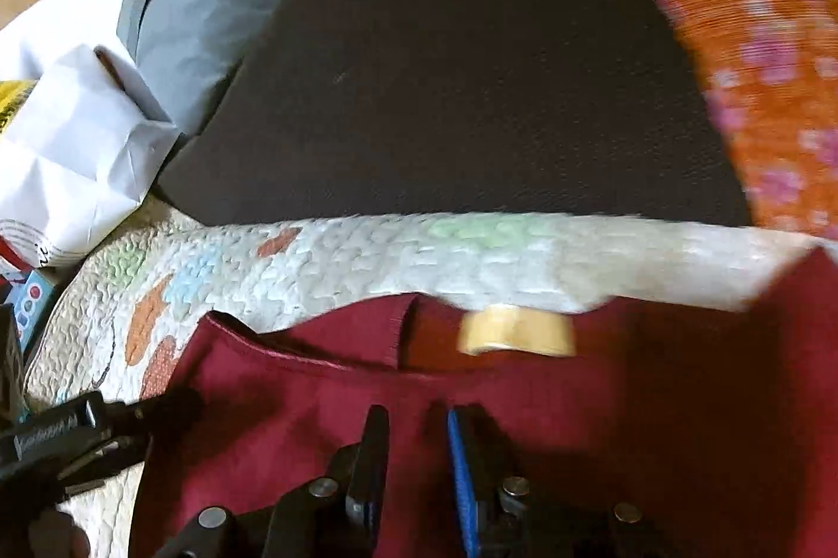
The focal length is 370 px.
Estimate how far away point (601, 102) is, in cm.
14.4
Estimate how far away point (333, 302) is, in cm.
21.4
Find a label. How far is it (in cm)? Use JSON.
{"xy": [518, 330], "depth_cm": 13.9}
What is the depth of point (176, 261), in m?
0.36
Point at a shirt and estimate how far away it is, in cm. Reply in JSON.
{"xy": [675, 438], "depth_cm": 9.3}
